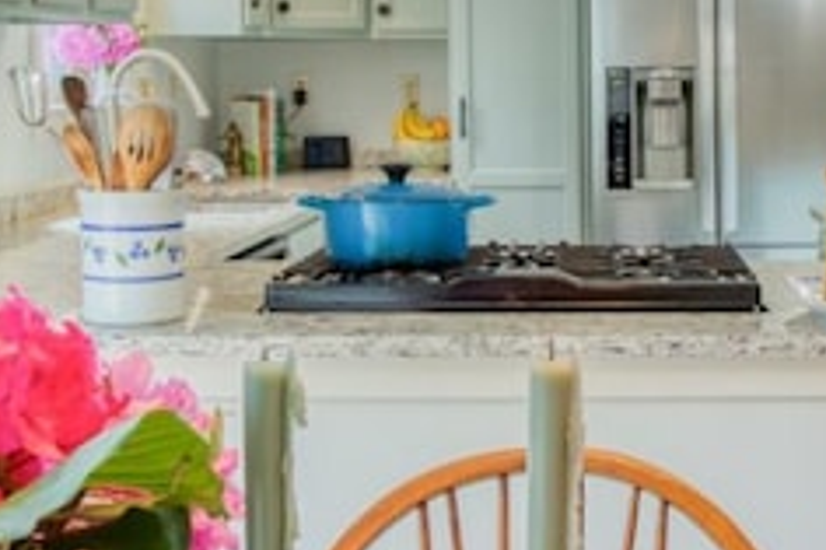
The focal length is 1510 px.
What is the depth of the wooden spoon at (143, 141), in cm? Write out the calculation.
Opposite edges: (143, 102), (143, 190)
Real size parallel to the image plane ≈ 11.4 cm
Size in pixels = 190 − 102 = 88 px
Depth = focal length × real size ÷ size in pixels = 1510 × 11.4 ÷ 88 = 195.6 cm
